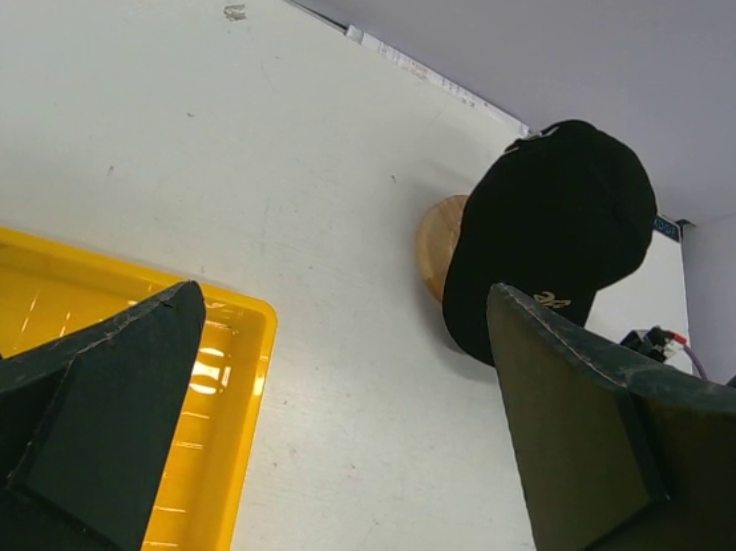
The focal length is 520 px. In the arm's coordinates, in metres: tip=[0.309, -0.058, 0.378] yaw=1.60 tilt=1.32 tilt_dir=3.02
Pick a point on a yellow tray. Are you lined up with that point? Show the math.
Yellow tray: pixel (51, 288)
Where the gripper would land, going straight down: (137, 399)
Offset right in the image ≈ -0.082 m
Offset up in the image ≈ 0.082 m
Image right, in the arm's axes = (cos(yaw), sin(yaw)) = (cos(1.60), sin(1.60)) = (-0.029, 1.000)
Image up, in the arm's axes = (-sin(yaw), cos(yaw)) = (-1.000, -0.029)
Move = offset right * image right + offset up * image up = -0.082 * (-0.029, 1.000) + 0.082 * (-1.000, -0.029) = (-0.080, -0.084) m
Goal = tip + move = (0.309, -0.058) + (-0.080, -0.084) = (0.229, -0.142) m
Distance to move = sqrt((-0.080)^2 + (-0.084)^2) = 0.116 m
Lined up (within 0.02 m)? 0.116 >= 0.02, so no
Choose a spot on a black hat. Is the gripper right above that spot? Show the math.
Black hat: pixel (559, 215)
Where the gripper would land, going straight down: (137, 399)
Offset right in the image ≈ 0.290 m
Offset up in the image ≈ 0.153 m
Image right, in the arm's axes = (cos(yaw), sin(yaw)) = (cos(1.60), sin(1.60)) = (-0.029, 1.000)
Image up, in the arm's axes = (-sin(yaw), cos(yaw)) = (-1.000, -0.029)
Move = offset right * image right + offset up * image up = 0.290 * (-0.029, 1.000) + 0.153 * (-1.000, -0.029) = (-0.161, 0.286) m
Goal = tip + move = (0.309, -0.058) + (-0.161, 0.286) = (0.148, 0.228) m
Distance to move = sqrt((-0.161)^2 + 0.286^2) = 0.328 m
Lined up (within 0.02 m)? 0.328 >= 0.02, so no
